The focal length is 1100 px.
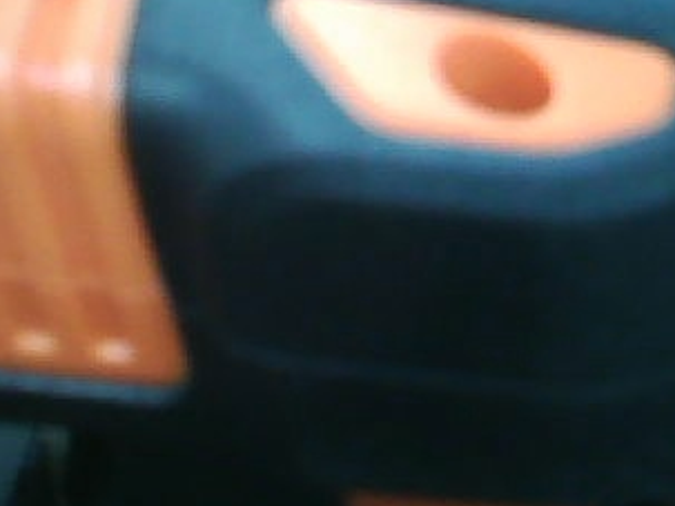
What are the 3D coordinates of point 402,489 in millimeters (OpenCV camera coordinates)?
(3, 12, 58)

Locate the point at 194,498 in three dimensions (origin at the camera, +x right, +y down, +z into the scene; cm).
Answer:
(-1.0, 1.7, 8.2)

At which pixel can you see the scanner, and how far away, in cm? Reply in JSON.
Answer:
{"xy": [252, 157], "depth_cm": 4.9}

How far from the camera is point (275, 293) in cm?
5.2

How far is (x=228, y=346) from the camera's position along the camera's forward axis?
0.178 feet

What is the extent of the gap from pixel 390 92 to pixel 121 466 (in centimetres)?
4.4

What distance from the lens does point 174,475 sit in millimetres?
82

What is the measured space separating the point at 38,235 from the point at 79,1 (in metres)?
0.011

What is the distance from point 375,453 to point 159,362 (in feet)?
0.038

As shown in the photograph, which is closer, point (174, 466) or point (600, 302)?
point (600, 302)

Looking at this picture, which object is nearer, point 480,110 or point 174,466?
point 480,110

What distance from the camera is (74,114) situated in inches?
1.92

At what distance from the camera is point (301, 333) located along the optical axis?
53mm

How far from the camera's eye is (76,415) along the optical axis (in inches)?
2.32

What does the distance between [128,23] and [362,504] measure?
0.037m

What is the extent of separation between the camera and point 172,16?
0.167ft

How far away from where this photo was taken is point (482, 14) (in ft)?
0.177
